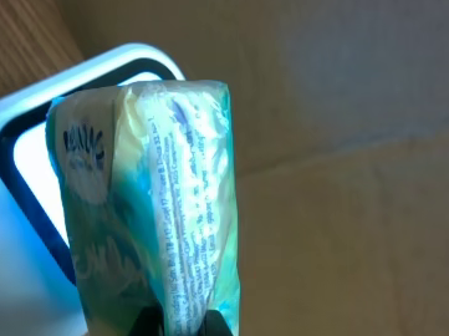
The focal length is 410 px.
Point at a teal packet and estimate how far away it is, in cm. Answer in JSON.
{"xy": [139, 135], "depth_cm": 7.7}
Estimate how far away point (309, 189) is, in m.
0.237
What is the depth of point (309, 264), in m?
0.259
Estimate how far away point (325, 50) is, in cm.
20.0
